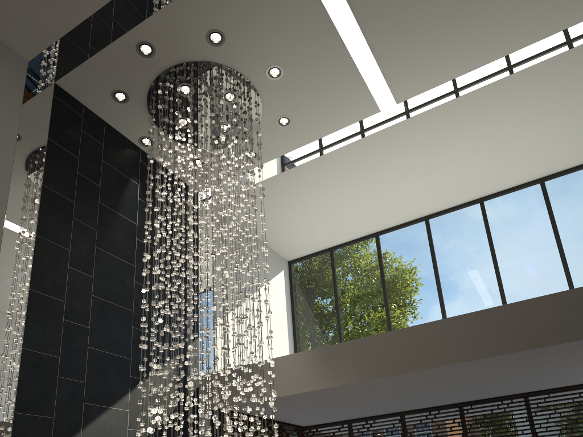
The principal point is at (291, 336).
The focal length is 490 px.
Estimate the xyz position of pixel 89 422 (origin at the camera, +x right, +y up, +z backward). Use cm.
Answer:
(-191, -81, -464)

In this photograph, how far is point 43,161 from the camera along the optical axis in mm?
4839

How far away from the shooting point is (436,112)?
5.95 meters

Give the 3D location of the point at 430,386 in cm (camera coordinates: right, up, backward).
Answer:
(167, -60, -589)

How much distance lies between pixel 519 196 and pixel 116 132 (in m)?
5.77

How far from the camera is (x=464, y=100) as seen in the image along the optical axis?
5.81m

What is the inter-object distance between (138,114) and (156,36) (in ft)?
3.53

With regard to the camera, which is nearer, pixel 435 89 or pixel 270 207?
pixel 435 89

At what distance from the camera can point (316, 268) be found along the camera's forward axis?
8.95 meters

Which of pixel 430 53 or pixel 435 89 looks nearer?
pixel 430 53

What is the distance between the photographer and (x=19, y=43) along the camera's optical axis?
187 inches

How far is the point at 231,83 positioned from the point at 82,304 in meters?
2.86

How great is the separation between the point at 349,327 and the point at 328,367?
2734 mm

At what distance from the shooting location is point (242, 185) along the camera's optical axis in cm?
496

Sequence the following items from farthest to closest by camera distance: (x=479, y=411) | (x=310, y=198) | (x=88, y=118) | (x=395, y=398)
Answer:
(x=310, y=198), (x=479, y=411), (x=395, y=398), (x=88, y=118)

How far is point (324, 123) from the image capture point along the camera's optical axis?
6.01m

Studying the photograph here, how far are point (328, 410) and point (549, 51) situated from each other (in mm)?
4950

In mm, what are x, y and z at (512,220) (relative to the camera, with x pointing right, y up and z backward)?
(3325, 1747, -7398)

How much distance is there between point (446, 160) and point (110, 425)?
551cm

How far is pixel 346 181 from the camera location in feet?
23.3

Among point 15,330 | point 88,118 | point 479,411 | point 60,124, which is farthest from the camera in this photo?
point 479,411

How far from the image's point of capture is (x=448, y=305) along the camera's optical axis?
24.8 feet
